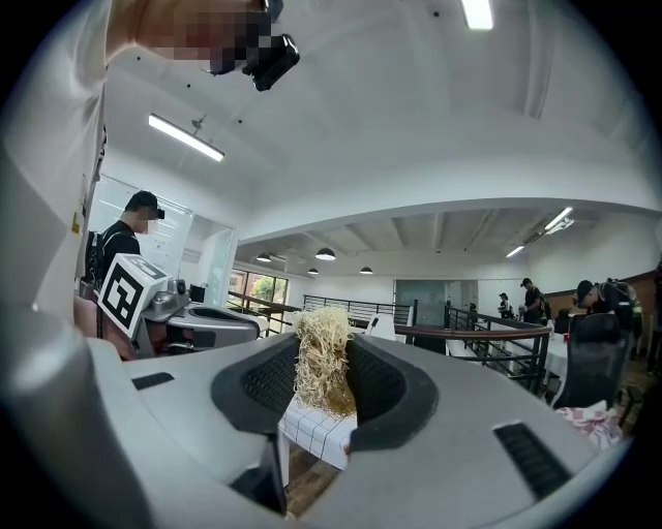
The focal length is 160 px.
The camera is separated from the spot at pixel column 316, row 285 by 5177 millimetres.
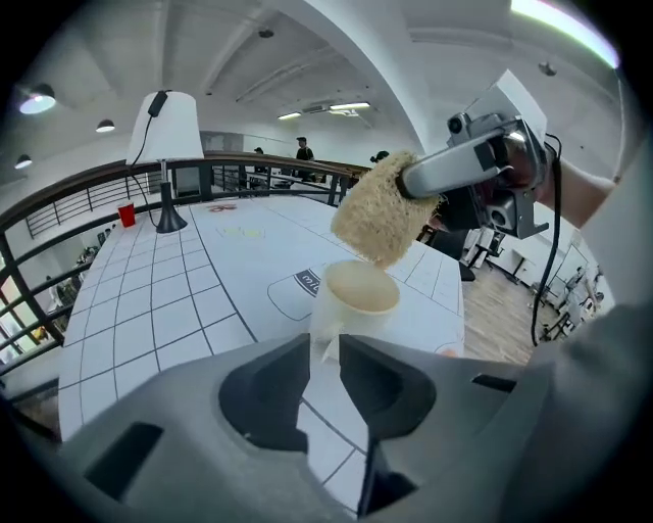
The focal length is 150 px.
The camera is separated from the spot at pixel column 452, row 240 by 1250 millimetres.
